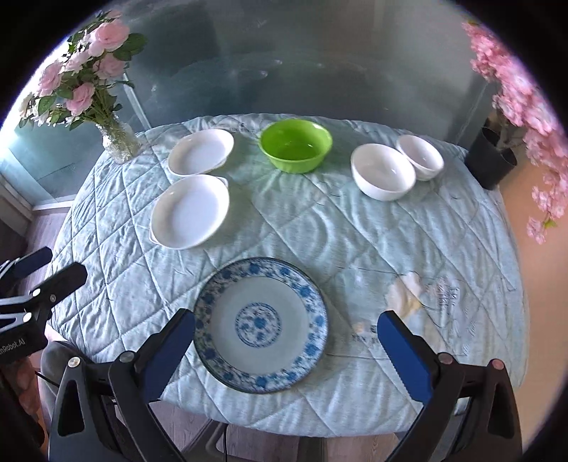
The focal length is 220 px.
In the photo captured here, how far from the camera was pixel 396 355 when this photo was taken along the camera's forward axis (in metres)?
0.08

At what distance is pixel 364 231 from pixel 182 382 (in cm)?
35.3

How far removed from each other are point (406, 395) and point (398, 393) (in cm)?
1.5

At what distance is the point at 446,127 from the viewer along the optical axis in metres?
0.47

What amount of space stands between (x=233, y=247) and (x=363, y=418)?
0.31 meters

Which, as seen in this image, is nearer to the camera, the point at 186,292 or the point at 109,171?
the point at 186,292

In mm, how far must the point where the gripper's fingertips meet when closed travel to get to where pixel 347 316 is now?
172

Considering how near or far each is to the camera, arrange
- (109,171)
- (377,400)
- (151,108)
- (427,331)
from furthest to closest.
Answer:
(151,108), (109,171), (427,331), (377,400)

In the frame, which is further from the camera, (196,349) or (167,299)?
(167,299)

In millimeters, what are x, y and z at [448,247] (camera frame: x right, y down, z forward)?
(280, 3, 298)

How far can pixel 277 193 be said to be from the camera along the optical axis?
35.8cm

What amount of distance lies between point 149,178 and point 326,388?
0.51m

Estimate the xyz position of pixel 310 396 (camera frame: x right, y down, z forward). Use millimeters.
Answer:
(31, 190, 229)

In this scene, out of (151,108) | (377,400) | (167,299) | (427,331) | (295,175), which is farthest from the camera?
(151,108)

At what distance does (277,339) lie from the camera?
263mm

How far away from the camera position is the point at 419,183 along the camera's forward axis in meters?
0.36

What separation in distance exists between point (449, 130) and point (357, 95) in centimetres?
32.2

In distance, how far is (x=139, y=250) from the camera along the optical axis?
0.33 metres

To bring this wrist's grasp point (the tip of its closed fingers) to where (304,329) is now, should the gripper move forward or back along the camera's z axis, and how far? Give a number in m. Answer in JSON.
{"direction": "forward", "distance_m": 0.137}

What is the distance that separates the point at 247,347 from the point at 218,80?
2.267ft

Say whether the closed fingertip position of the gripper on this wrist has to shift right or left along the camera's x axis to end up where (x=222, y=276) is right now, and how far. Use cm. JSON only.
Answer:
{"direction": "left", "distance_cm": 8.9}

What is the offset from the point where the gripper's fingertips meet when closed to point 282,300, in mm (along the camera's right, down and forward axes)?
(-6, 36, 154)

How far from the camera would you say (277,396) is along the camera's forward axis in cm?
23.1

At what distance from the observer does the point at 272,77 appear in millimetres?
482

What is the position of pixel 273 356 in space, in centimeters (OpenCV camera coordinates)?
(-1.6, 14.2, 25.4)

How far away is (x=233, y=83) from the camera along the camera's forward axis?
50.9 centimetres

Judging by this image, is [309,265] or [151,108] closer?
[309,265]
